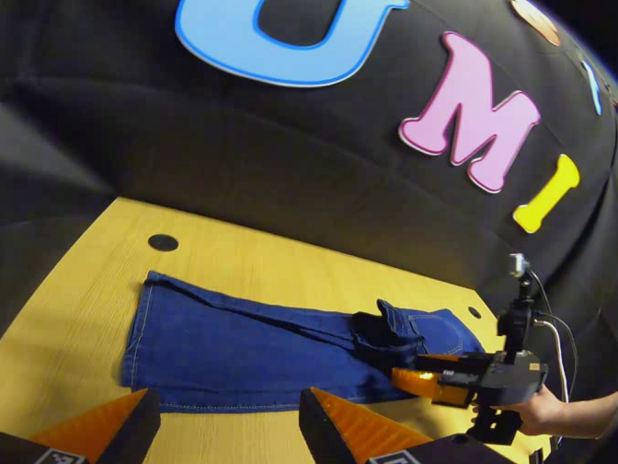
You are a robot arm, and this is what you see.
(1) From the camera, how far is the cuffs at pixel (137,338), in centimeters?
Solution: Its depth is about 27.1cm.
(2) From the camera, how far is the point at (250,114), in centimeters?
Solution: Its depth is about 42.1cm.
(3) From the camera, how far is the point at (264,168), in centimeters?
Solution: Its depth is about 50.0cm.
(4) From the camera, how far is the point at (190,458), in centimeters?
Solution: Its depth is about 17.5cm.
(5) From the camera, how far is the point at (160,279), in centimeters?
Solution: Its depth is about 34.5cm.
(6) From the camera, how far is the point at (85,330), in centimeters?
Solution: Its depth is about 24.8cm.
